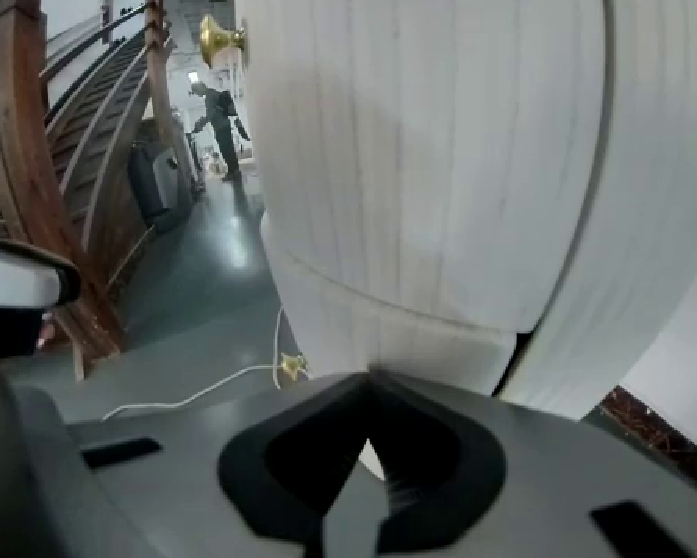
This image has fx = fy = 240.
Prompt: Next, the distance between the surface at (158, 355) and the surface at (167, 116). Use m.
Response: Between the surface at (158, 355) and the surface at (167, 116), the distance is 2.395 metres.

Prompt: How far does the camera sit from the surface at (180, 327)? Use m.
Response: From the viewpoint of this photo, the surface at (180, 327) is 0.802 metres away.

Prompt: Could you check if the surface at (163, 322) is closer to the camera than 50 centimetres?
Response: no

